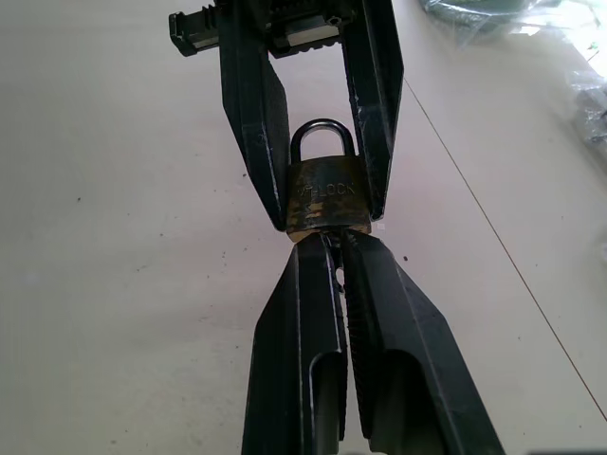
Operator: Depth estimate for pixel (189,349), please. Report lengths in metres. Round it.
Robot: approximately 0.18 metres
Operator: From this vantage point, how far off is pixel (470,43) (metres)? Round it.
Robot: approximately 0.42 metres
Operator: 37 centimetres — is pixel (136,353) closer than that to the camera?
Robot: yes
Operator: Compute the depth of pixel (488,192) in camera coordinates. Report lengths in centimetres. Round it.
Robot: approximately 30 centimetres
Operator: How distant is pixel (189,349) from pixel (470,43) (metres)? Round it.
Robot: approximately 0.44 metres
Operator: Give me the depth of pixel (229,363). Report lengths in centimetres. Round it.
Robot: approximately 18 centimetres
